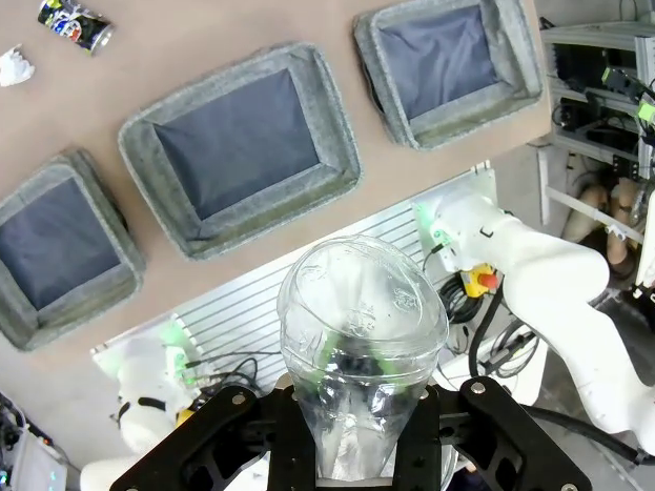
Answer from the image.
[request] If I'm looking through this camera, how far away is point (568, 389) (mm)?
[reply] 2994mm
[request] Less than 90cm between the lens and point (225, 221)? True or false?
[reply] True
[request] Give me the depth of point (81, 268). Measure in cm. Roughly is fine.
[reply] 53cm
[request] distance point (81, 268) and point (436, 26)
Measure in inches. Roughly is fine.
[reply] 28in
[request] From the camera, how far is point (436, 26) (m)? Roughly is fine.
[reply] 0.54m
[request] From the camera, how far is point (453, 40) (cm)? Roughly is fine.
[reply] 56cm
